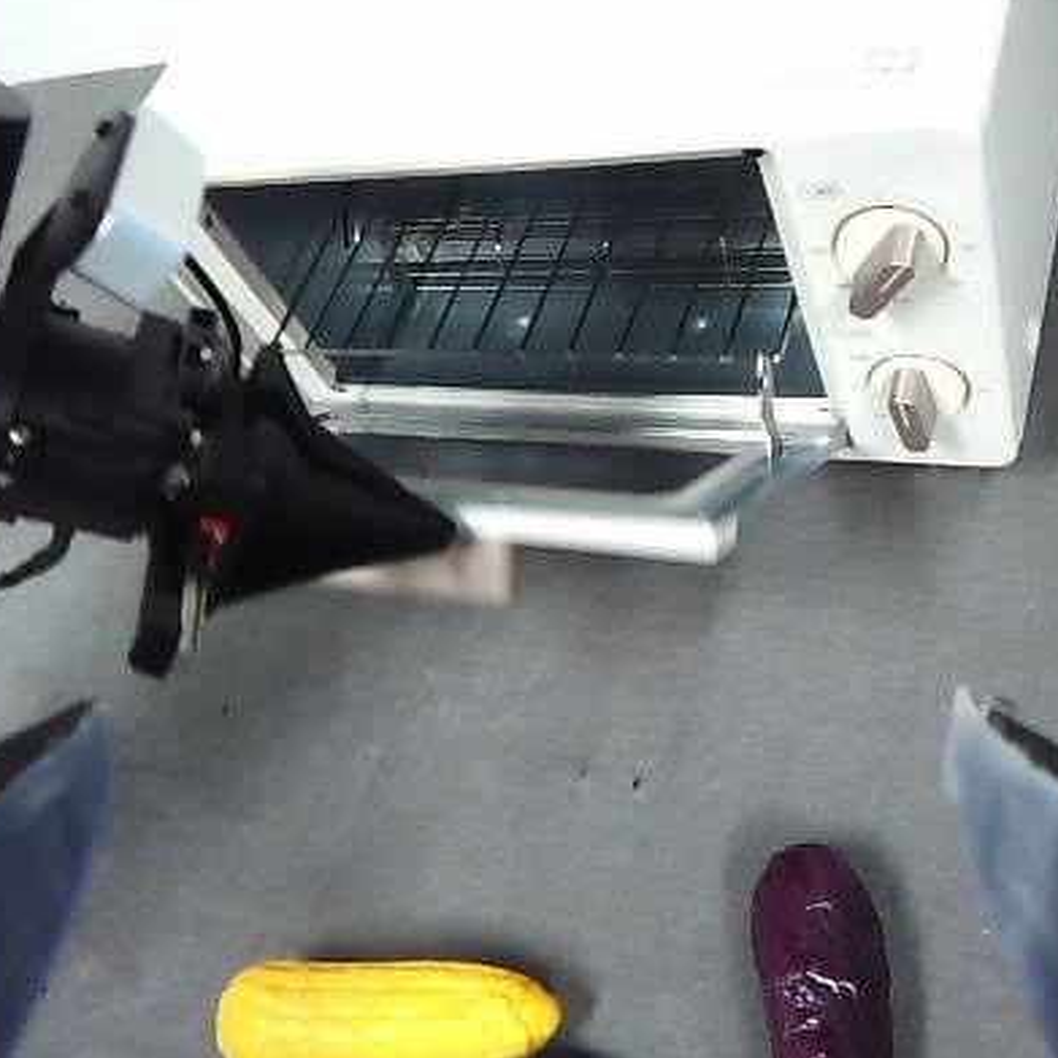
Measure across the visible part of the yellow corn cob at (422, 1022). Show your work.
Physical span: about 12.9 cm
Edge pixels: (217, 1022), (558, 1022)
Span in the image = 558 - 217 = 341 px
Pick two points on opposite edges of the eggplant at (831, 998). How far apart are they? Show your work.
Physical span: about 4.0 cm
Edge pixels: (766, 1008), (889, 991)
Span in the image = sqrt((889 - 766)^2 + (1008 - 991)^2) = 124 px
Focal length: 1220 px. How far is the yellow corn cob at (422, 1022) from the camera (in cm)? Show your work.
Depth = focal length * physical span / span in the image = 1220 * 12.9 / 341 = 46.2 cm
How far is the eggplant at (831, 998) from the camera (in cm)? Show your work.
Depth = focal length * physical span / span in the image = 1220 * 4.0 / 124 = 39.4 cm
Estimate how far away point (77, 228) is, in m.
0.337
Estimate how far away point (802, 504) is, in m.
0.543
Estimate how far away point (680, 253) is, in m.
0.616
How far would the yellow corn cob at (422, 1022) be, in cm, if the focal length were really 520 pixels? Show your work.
Depth = focal length * physical span / span in the image = 520 * 12.9 / 341 = 19.7 cm
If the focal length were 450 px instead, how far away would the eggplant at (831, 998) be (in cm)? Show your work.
Depth = focal length * physical span / span in the image = 450 * 4.0 / 124 = 14.5 cm
